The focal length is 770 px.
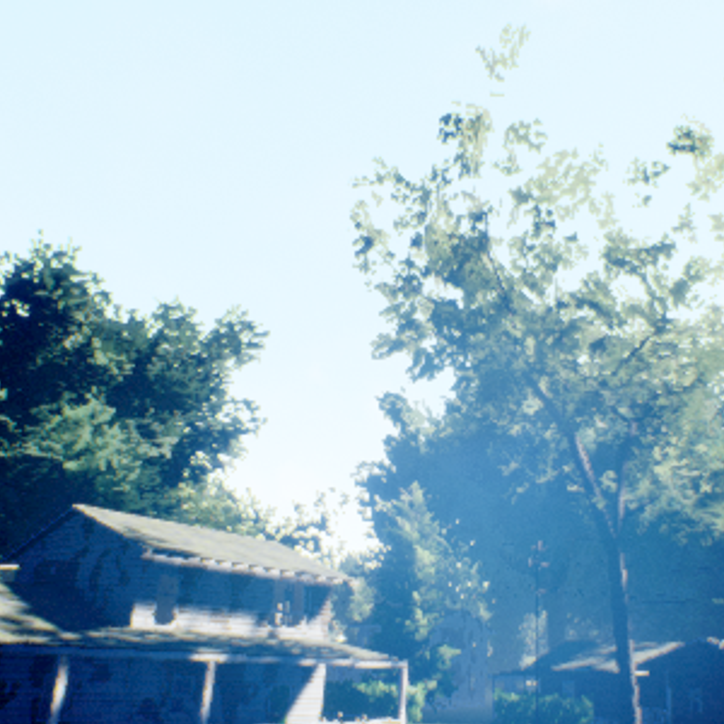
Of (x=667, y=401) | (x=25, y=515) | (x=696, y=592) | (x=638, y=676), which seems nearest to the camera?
(x=667, y=401)

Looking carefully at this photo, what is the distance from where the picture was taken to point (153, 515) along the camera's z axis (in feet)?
159

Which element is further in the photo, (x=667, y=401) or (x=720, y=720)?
(x=720, y=720)

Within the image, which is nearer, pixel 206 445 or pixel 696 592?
pixel 206 445

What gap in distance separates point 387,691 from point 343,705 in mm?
4210

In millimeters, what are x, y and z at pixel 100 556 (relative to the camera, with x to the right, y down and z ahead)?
(-10546, 8171, 32707)

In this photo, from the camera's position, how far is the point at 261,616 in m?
33.9

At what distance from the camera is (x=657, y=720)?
50.7 meters

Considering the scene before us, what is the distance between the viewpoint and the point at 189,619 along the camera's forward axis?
31368 mm

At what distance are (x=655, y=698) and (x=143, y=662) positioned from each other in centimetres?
3918

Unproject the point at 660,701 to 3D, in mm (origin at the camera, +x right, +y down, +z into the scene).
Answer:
(21510, 24566, 51794)

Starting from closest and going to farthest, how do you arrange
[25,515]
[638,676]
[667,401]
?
[667,401] < [25,515] < [638,676]

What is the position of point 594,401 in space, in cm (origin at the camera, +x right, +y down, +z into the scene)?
(772, 140, 2459)

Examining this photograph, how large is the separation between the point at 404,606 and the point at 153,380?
25714 millimetres

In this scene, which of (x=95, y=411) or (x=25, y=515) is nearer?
(x=95, y=411)

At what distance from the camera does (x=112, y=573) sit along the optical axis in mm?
31681

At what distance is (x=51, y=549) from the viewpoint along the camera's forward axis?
117ft

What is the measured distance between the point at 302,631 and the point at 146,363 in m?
27.3

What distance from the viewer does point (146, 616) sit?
3009 centimetres

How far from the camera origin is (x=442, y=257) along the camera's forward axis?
26.2 metres

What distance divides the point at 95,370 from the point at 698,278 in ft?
126

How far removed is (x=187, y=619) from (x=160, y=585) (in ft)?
5.75

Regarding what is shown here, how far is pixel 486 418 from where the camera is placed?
77393 mm
